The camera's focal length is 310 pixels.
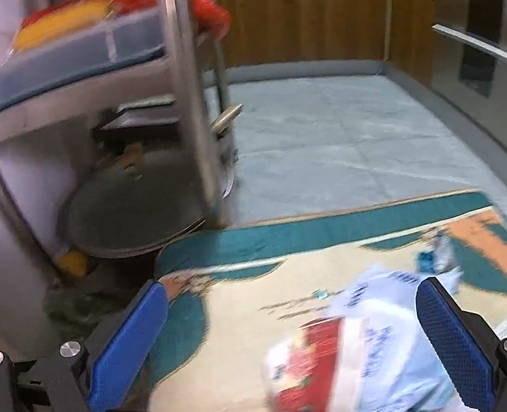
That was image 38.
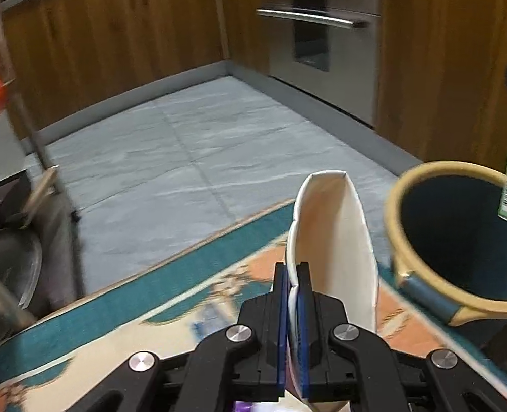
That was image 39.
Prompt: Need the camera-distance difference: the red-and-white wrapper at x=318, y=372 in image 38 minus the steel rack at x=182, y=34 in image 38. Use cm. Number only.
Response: -5.6

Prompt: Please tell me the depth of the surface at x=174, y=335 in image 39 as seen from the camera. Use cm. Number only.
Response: 29.8

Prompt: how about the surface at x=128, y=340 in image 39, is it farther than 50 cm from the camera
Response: No.

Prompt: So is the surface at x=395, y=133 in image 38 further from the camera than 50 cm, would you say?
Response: Yes.

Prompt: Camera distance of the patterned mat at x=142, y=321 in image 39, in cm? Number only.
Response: 31.3

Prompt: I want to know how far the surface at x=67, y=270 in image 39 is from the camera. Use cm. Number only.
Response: 56.8

